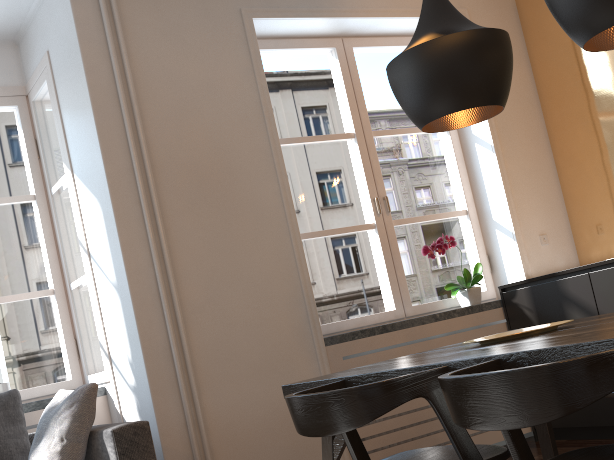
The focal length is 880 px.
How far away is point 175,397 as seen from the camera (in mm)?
3946

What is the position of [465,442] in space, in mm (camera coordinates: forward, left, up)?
(2250, -405, -543)

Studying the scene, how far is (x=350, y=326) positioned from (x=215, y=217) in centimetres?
103

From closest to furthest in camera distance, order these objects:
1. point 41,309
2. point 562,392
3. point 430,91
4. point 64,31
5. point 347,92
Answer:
point 562,392 < point 430,91 < point 64,31 < point 347,92 < point 41,309

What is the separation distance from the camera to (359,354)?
4668mm

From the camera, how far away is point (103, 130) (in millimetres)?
4064

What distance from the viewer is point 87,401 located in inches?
132

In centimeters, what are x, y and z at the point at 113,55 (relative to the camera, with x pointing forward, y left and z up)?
(414, 90, 81)

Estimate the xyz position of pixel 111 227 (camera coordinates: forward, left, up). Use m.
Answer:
(4.05, 0.90, 0.01)

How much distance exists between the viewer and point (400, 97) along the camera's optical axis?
2939mm

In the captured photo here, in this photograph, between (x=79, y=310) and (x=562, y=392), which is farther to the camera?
(x=79, y=310)

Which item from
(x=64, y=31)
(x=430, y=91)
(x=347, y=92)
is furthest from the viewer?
(x=347, y=92)

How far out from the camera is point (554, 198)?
5.44 metres

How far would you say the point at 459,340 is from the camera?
15.8 feet

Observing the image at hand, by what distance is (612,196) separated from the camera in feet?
17.0

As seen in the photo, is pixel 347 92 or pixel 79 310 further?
pixel 79 310

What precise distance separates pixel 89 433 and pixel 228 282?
1.07 metres

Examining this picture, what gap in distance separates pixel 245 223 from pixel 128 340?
81 cm

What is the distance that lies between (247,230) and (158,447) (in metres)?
1.13

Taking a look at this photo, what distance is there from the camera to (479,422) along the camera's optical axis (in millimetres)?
1791

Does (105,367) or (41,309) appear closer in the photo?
(105,367)

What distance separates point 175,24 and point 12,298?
1.66m

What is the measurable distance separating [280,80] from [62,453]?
171ft
